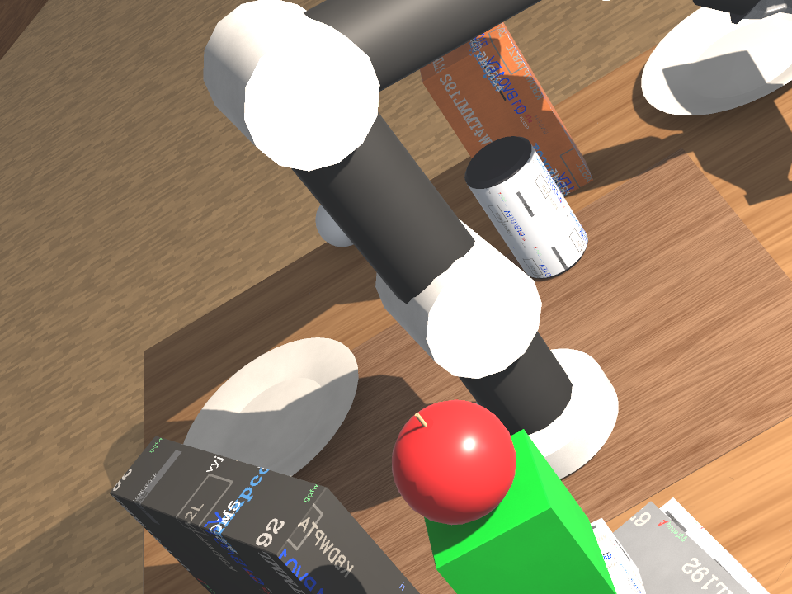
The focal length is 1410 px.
How far would I have to move to get from the plate located at (280, 406) to the can located at (526, 207) in a straight line? No need to be exact. Write numbers in words.
Thirty-two centimetres.
What distance separates the box located at (502, 104) from the camera? No need to be exact. Write numbers in words.
One hundred thirty centimetres.
depth from camera for the can located at (526, 207)
No need to be exact. Write numbers in words.
One hundred twenty-two centimetres.
How much distance separates the camera from the plate located at (280, 406)? No need to be exact. Write numbers in words.
One hundred thirty-five centimetres.
how far apart the spot at pixel (477, 180) and the box located at (502, 104)
No need to be exact. Write numbers in words.
Eleven centimetres.
Nearer to camera: the spot at pixel (214, 421), or the spot at pixel (553, 96)?
The spot at pixel (214, 421).
The spot at pixel (88, 522) or the spot at pixel (368, 253), which one's closer?
The spot at pixel (368, 253).
